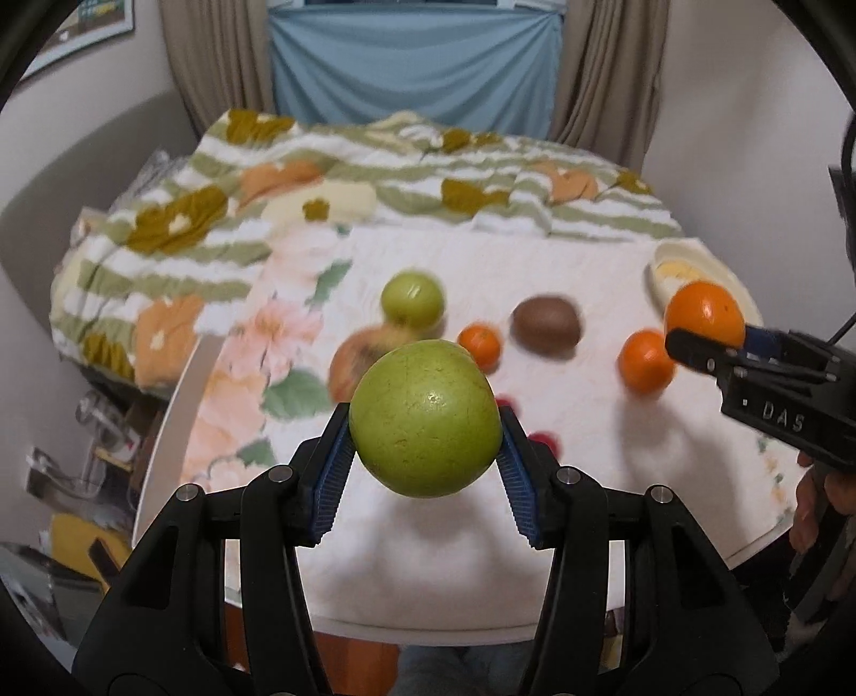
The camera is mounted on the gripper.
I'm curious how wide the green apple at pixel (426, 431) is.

4.2 cm

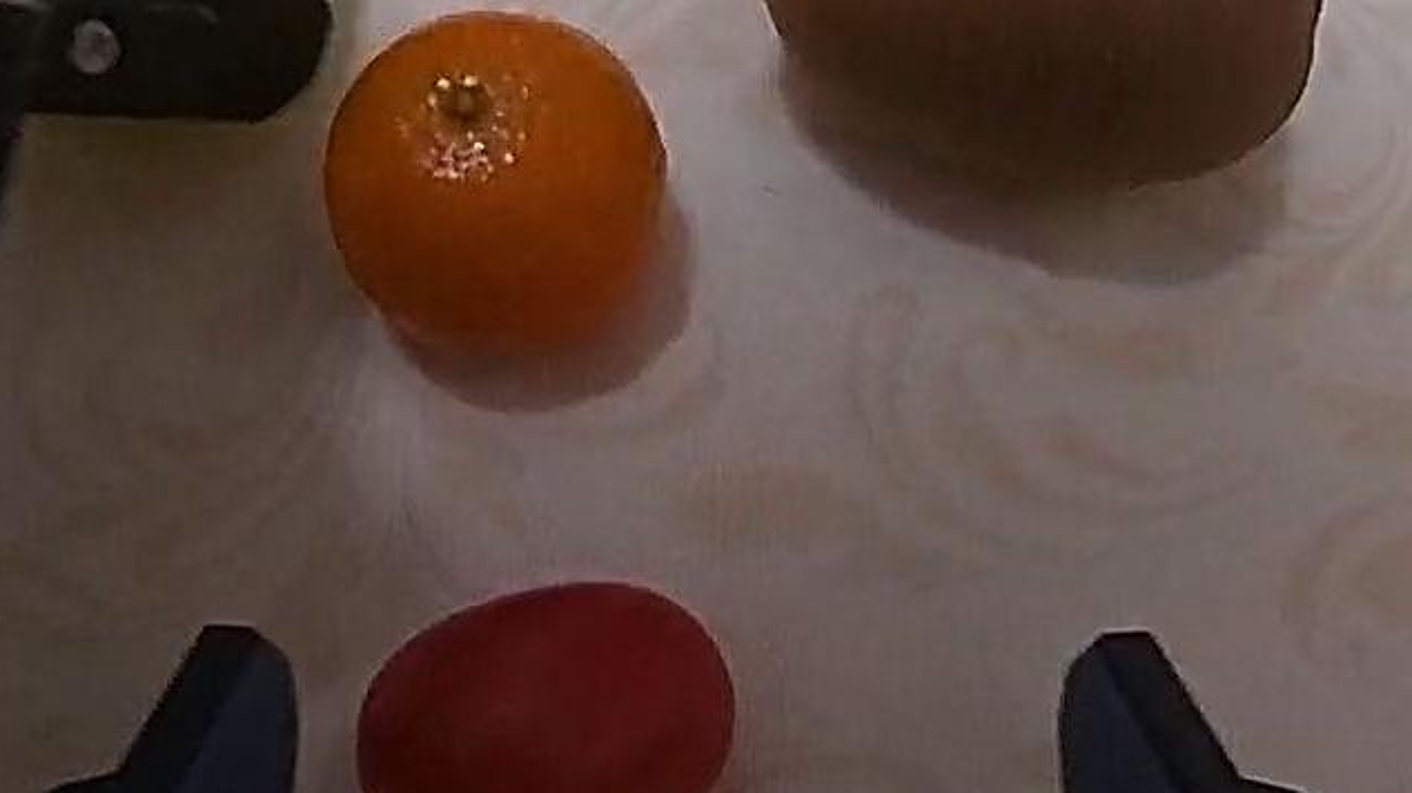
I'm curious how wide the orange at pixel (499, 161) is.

3.6 cm

